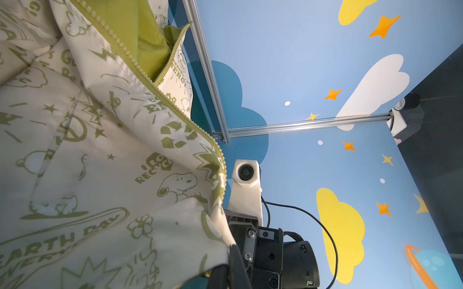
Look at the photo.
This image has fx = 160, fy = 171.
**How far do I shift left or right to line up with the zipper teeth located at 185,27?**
left 8.2 centimetres

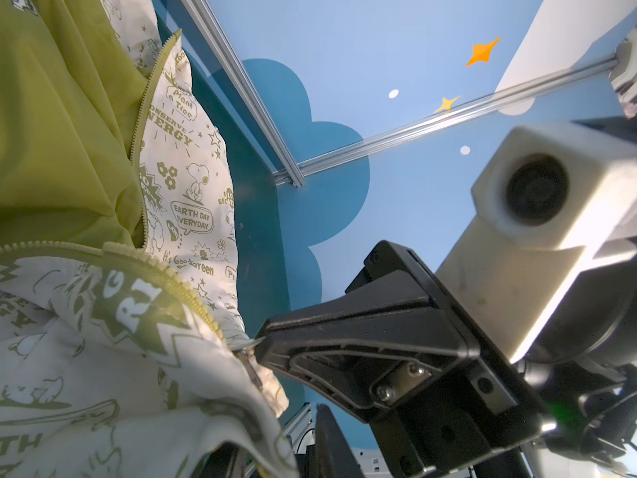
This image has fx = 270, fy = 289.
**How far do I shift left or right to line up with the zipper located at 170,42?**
left 12.6 centimetres

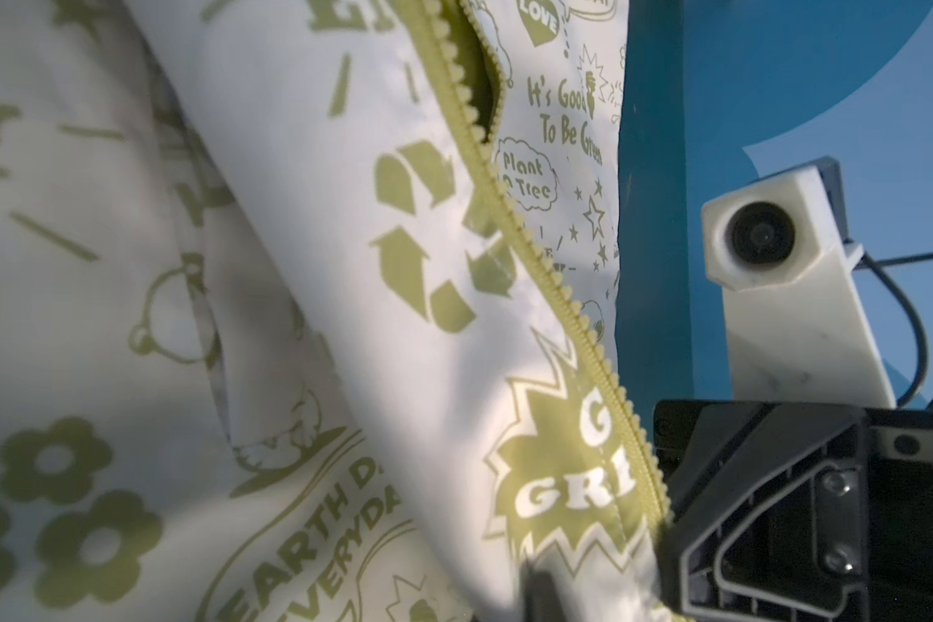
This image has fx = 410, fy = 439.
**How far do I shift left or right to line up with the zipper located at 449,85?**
left 1.0 centimetres

